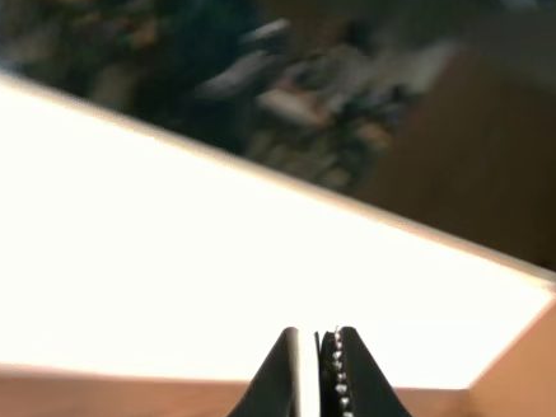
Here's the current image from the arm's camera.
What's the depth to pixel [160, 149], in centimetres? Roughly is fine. Roughly 49cm
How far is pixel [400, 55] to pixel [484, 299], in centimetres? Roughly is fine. Roughly 206cm
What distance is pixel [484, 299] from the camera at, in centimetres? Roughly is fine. Roughly 84cm
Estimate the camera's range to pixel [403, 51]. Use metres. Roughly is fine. Roughly 2.51m
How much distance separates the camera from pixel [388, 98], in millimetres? Roughly 2626mm
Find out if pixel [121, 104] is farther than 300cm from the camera No
